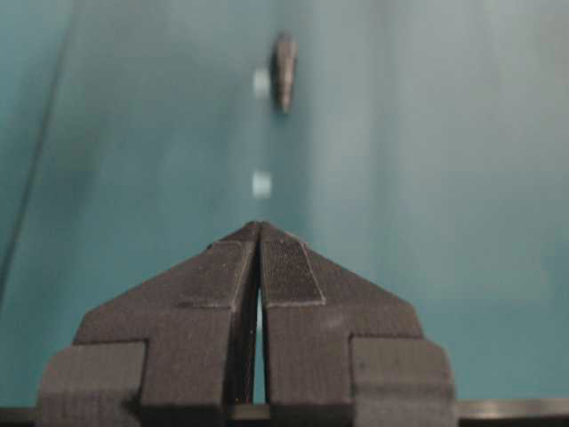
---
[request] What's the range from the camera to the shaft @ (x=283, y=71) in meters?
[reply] About 0.414 m.
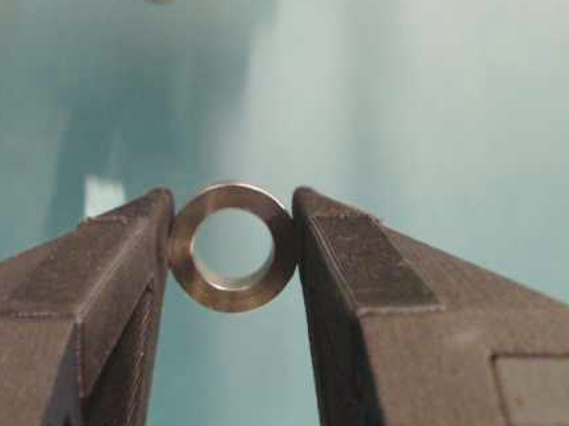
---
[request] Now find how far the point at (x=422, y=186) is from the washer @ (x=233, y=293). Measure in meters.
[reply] About 0.128 m.
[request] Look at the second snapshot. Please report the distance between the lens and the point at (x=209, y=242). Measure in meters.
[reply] About 0.251 m.
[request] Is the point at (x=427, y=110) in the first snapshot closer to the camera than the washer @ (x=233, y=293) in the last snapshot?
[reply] No.
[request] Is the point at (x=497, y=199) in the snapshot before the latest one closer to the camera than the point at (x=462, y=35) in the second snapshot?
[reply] No.
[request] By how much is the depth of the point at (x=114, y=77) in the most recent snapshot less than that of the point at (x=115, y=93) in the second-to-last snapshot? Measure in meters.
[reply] 0.129 m.
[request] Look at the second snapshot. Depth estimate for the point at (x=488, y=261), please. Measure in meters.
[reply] About 0.268 m.
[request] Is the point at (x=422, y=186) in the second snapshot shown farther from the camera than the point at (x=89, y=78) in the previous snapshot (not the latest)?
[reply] No.
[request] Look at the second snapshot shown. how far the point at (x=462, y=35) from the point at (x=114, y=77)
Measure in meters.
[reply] About 0.124 m.
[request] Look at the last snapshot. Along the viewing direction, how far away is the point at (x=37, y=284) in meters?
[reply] About 0.094 m.
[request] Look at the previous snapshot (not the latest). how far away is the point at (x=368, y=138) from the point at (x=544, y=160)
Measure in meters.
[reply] About 0.127 m.
